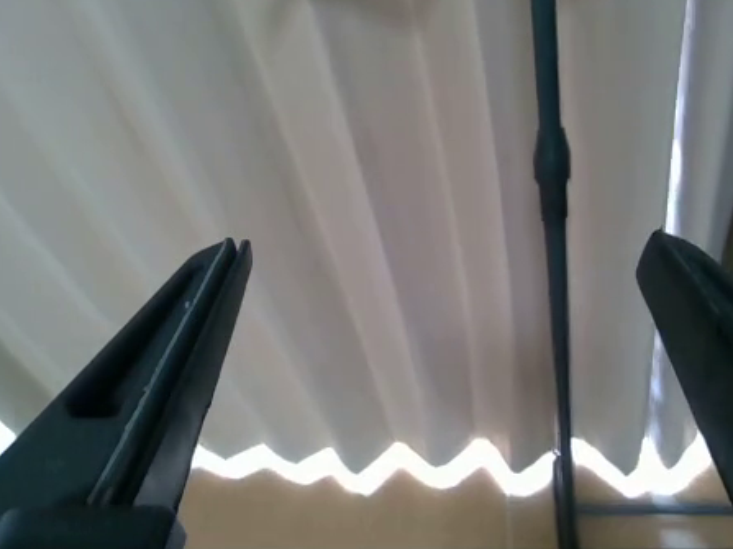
Input: If I'm looking through this camera, how far away is the surface at (491, 176)? In m, please.
Output: 0.686 m.
Input: Is the surface at (420, 222) nearer the camera than the surface at (335, 115), or is it the reverse?
Output: The surface at (335, 115).
Input: Who's closer to the camera, the surface at (271, 23) or the surface at (2, 435)?
Output: The surface at (271, 23).
Input: farther from camera: the surface at (714, 140) or the surface at (240, 200)?
Output: The surface at (240, 200).
Input: Calculate the distance from the surface at (2, 435) to the surface at (335, 115). In m, please.
Output: 1.040 m.
